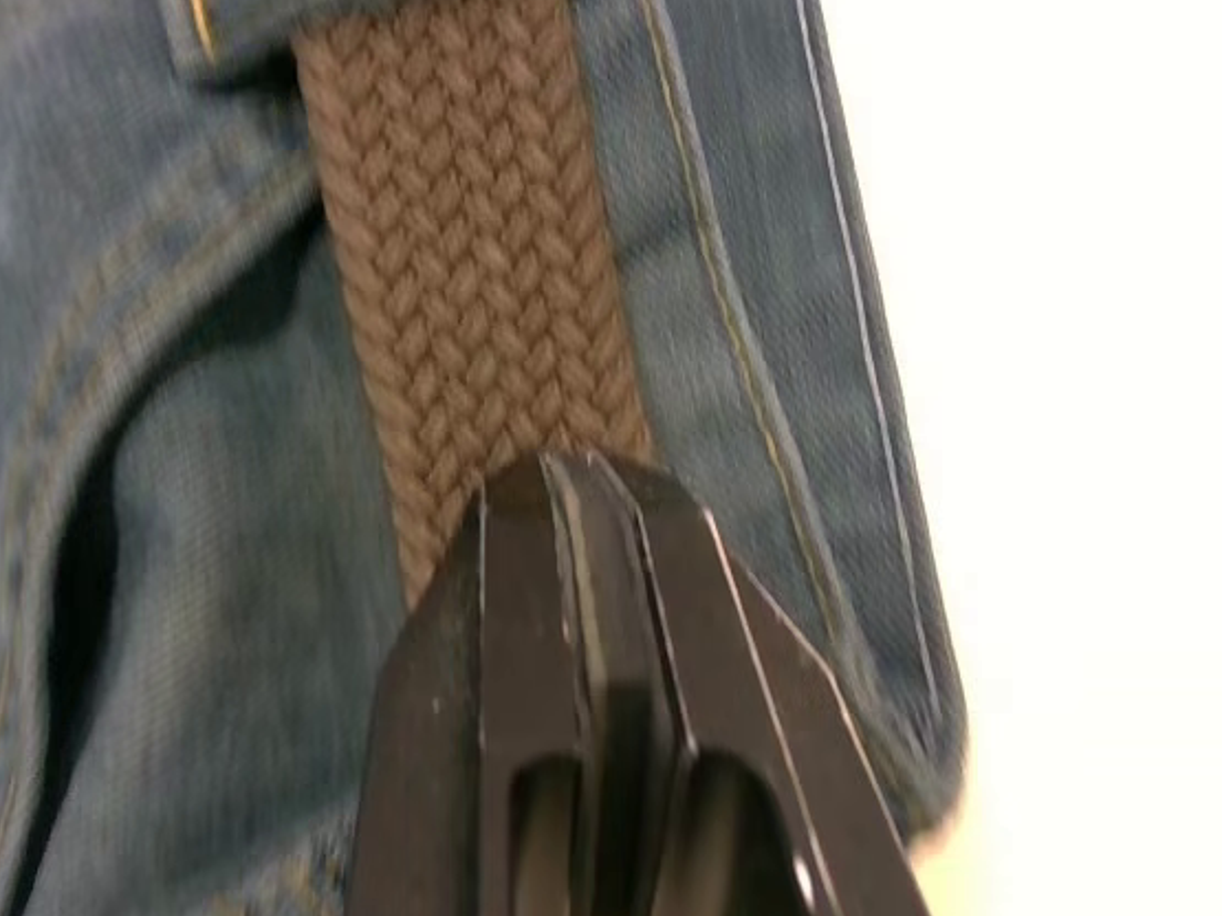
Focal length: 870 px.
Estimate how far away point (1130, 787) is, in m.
0.099
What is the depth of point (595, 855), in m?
0.064
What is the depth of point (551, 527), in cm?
7.2
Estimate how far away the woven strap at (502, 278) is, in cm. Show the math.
Physical size ≈ 3.1 cm
Edges: (346, 310), (613, 256)
Size in pixels = √((613 − 346)² + (310 − 256)²) = 272 px
Distance = focal length × physical size / size in pixels = 870 × 3.1 / 272 = 9.9 cm
